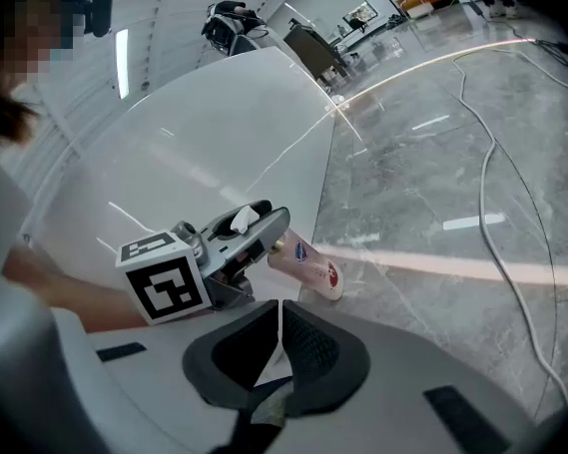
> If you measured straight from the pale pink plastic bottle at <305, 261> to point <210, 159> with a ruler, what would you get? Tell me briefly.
roughly 282mm
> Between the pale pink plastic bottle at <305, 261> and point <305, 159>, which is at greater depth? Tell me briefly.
Probably point <305, 159>.
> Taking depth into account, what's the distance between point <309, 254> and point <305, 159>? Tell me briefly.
Close to 378mm.
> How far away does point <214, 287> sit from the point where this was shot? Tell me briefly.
Approximately 134mm.
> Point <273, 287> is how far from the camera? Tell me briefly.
It's roughly 335mm from the lens.
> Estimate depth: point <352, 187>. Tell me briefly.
Maybe 418mm.
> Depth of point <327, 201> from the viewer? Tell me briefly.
477mm.
